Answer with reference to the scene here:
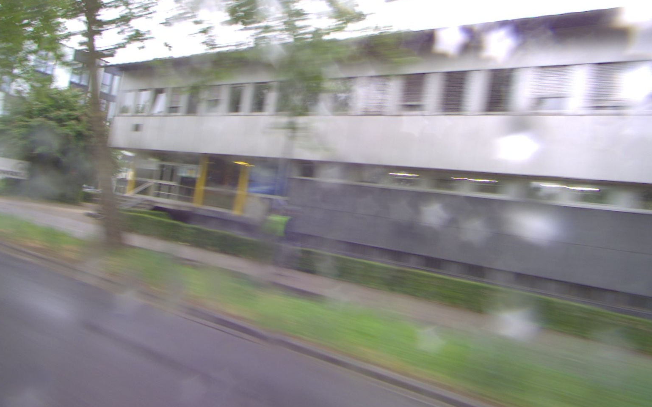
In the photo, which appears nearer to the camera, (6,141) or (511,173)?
(511,173)

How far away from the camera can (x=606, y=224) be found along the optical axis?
510 inches

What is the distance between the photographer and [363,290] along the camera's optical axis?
10.3 m

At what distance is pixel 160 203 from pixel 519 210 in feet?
54.7

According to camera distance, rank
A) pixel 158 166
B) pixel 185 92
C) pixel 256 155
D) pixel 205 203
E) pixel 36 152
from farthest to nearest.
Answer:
pixel 36 152 > pixel 158 166 > pixel 205 203 > pixel 256 155 > pixel 185 92

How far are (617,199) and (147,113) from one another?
22.4 m

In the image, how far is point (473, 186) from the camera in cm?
1498

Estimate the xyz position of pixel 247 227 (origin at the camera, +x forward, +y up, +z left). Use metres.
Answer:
(19.80, -1.12, 3.76)

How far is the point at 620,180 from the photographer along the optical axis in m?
12.5

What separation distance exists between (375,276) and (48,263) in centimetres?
738

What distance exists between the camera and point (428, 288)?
33.8 ft

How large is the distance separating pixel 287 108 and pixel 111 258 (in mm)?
4408

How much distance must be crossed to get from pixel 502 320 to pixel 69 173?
30.4 metres

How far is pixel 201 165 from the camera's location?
73.5 ft

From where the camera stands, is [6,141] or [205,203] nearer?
[205,203]

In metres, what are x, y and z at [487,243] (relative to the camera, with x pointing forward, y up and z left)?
(14.51, -1.31, -5.46)

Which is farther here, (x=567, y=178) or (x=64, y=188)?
(x=64, y=188)

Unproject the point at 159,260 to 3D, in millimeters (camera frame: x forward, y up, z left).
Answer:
(7169, -963, 2922)

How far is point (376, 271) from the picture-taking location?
1101 cm

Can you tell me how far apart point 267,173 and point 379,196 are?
605cm

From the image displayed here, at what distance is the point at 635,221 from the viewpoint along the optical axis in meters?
12.6

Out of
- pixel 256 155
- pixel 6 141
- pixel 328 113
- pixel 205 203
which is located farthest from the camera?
pixel 6 141

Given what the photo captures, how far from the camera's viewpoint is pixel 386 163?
1609 cm
